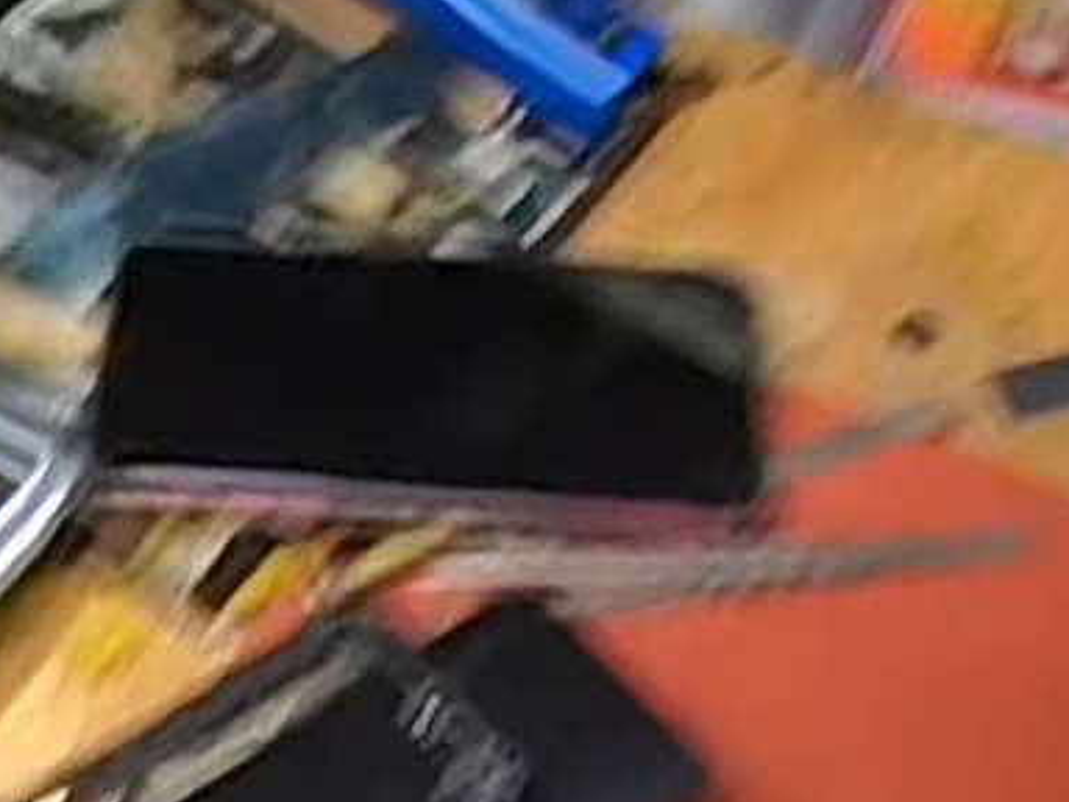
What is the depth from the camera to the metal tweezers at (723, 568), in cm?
45.1
